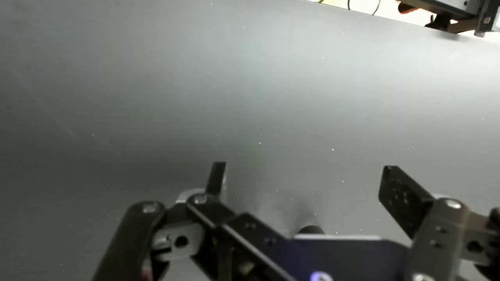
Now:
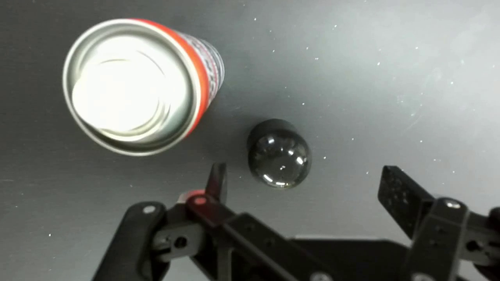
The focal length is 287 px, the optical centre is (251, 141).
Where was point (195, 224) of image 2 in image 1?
on the gripper
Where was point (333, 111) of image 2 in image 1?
[331, 210]
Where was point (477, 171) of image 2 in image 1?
hidden
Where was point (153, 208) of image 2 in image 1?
on the gripper
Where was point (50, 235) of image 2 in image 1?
out of view
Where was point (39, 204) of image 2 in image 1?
out of view
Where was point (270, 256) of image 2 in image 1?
on the gripper
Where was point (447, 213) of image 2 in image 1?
on the gripper
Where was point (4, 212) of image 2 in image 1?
out of view
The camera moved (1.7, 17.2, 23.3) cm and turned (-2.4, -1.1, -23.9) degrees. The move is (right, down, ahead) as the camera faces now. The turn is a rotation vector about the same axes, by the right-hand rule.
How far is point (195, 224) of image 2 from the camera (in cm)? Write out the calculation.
In image 1: it moves with the camera, so can't triangulate
Depth by eye ~ 10.9 cm
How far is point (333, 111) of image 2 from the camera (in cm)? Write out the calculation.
In image 1: (331, 210)
Lens distortion: small
Without the rotation = (331, 210) rotated by (2.4, 1.1, 23.9) degrees = (304, 225)
Disparity in y = 225 - 111 = 114 px
Pixels from centre = 225 - 141 = 84 px
Depth = (focal length * move down - pixels from centre * move ahead) / disparity = (287 * 17.2 - 84 * 23.3) / 114 = (4936.4 - 1957.2) / 114 = 2979.2 / 114 = 26.1 cm
